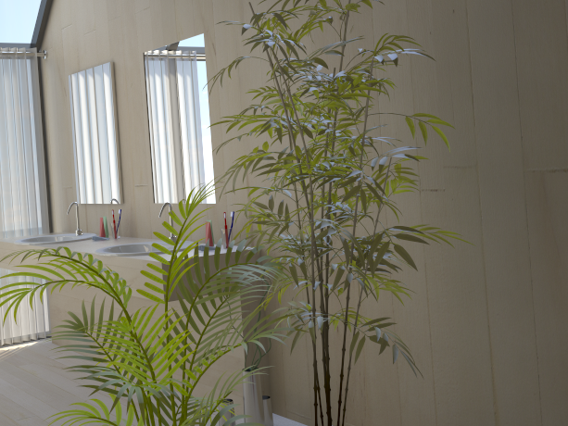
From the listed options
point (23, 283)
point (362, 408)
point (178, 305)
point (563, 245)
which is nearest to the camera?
point (23, 283)

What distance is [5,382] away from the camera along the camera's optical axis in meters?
4.73

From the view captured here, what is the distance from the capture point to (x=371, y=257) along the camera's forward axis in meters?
2.43

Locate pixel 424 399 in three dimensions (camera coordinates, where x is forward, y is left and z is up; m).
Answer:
(3.13, -0.51, -0.69)

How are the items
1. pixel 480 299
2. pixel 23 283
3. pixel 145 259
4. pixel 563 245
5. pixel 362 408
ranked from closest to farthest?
pixel 23 283
pixel 563 245
pixel 480 299
pixel 362 408
pixel 145 259

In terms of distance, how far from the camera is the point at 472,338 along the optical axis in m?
2.92

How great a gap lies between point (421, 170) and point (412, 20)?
54cm

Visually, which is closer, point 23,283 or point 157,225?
point 23,283

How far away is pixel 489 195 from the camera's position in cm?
280

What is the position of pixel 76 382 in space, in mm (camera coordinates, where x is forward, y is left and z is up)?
(4648, 1181, -961)

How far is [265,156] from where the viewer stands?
2.58 m

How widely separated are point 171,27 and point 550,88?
91.5 inches

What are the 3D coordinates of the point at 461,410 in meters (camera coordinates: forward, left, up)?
(2.99, -0.62, -0.69)

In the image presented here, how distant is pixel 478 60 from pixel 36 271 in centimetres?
302

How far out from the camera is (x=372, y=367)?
3.33 meters

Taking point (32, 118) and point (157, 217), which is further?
point (32, 118)

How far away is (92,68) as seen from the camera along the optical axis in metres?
5.09

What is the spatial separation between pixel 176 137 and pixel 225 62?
0.62 metres

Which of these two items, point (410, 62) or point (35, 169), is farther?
point (35, 169)

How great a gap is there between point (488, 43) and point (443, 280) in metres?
0.85

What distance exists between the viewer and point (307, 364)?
3666 mm

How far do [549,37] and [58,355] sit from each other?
12.8ft

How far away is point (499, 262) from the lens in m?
2.80
